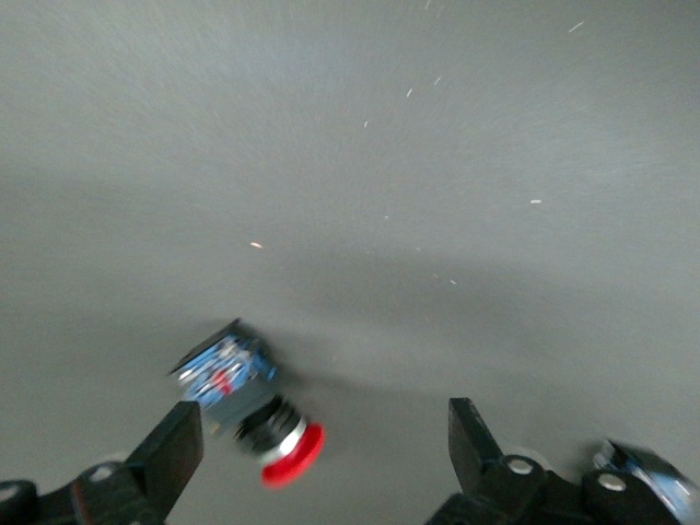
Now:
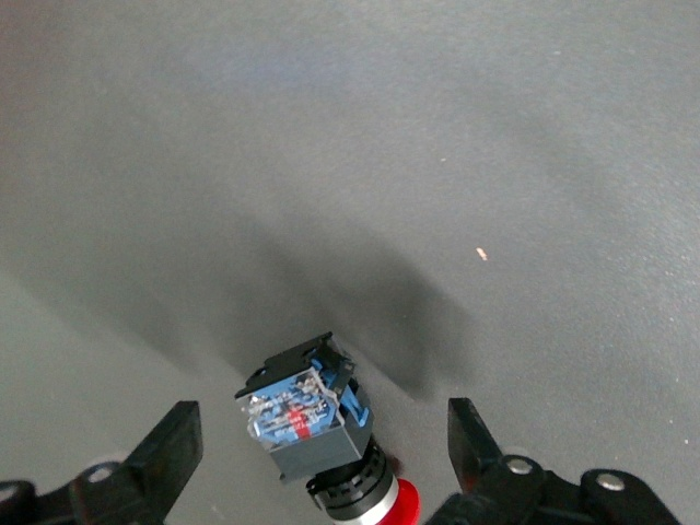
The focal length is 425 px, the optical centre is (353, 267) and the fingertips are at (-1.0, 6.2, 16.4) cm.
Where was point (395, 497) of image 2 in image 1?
[303, 431]
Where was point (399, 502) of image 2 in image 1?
[308, 436]
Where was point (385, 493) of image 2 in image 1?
[293, 429]
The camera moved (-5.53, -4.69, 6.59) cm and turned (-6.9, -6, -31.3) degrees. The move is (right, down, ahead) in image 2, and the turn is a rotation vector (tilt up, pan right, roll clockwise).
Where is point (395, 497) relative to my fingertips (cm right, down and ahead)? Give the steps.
In image 1: (303, 431)
Lens distortion: small
Without the rotation = (303, 431) rotated by (6.9, 6, 31.3) degrees = (286, 340)
Shift in y = 340 - 497 = -157 px
Pixels from centre = 340 - 267 = 73 px
Depth = (focal length * move down - pixels from centre * move ahead) / shift = (425 * (-4.69) - 73 * 6.59) / (-157) = (-1993.25 - 481.07) / (-157) = -2474.32 / (-157) = 15.8 cm
Right of the camera = (x - centre x) * depth / focal length = (395 - 353) * 15.8 / 425 = 1.6 cm
Down from the camera = (y - centre y) * depth / focal length = (497 - 267) * 15.8 / 425 = 8.6 cm
From the fingertips = (right, down, depth) - fingertips = (1.6, 8.6, 15.8) - (-1.0, 6.2, 16.4) = (2.6, 2.4, -0.6) cm
Would the fingertips close on that exact spot? no
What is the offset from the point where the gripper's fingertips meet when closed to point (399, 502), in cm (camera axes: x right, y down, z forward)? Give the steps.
In image 1: (308, 436)
Lens distortion: small
Without the rotation = (308, 436) rotated by (6.9, 6, 31.3) degrees = (287, 346)
Shift in y = 346 - 502 = -156 px
Pixels from centre = 346 - 267 = 79 px
Depth = (focal length * move down - pixels from centre * move ahead) / shift = (425 * (-4.69) - 79 * 6.59) / (-156) = (-1993.25 - 520.61) / (-156) = -2513.86 / (-156) = 16.1 cm
Right of the camera = (x - centre x) * depth / focal length = (399 - 353) * 16.1 / 425 = 1.7 cm
Down from the camera = (y - centre y) * depth / focal length = (502 - 267) * 16.1 / 425 = 8.9 cm
From the fingertips = (right, down, depth) - fingertips = (1.7, 8.9, 16.1) - (-1.0, 6.2, 16.4) = (2.7, 2.7, -0.3) cm
Would the fingertips close on that exact spot? no
